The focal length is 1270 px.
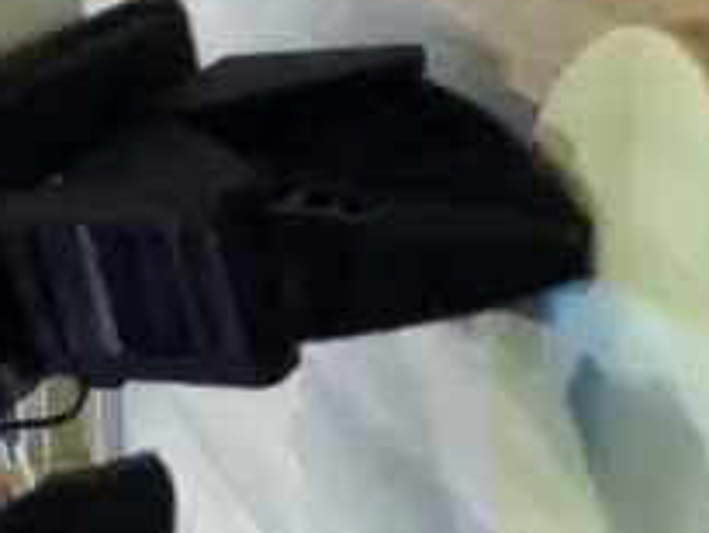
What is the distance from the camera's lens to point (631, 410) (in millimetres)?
208

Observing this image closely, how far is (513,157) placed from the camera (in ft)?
0.809

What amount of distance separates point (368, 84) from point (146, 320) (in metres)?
0.073

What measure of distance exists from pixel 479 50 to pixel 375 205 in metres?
0.073

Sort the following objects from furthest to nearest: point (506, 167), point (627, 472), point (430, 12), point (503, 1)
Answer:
point (430, 12)
point (503, 1)
point (506, 167)
point (627, 472)

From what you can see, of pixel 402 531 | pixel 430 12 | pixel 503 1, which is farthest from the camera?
pixel 402 531

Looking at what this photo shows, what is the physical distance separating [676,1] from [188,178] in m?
0.091

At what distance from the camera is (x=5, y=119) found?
0.244 metres

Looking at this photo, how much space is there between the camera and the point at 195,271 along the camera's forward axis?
222 millimetres

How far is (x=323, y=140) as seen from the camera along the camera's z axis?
0.257 meters

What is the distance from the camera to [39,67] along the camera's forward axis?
25.9 centimetres

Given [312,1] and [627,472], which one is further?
[312,1]

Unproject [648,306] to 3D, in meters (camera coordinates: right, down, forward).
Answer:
(0.048, 0.007, 0.205)

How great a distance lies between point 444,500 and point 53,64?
14.6 centimetres

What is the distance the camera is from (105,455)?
65.6 cm

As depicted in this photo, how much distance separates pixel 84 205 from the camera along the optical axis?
0.748 ft

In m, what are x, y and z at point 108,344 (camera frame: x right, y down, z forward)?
(-0.046, 0.015, 0.241)

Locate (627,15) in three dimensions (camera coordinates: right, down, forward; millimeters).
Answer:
(50, -46, 234)

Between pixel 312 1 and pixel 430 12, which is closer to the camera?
pixel 430 12

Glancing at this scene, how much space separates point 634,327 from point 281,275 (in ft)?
0.205

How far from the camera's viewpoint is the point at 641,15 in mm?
230

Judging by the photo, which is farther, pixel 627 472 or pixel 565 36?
pixel 565 36

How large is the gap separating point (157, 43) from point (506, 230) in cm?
10.6
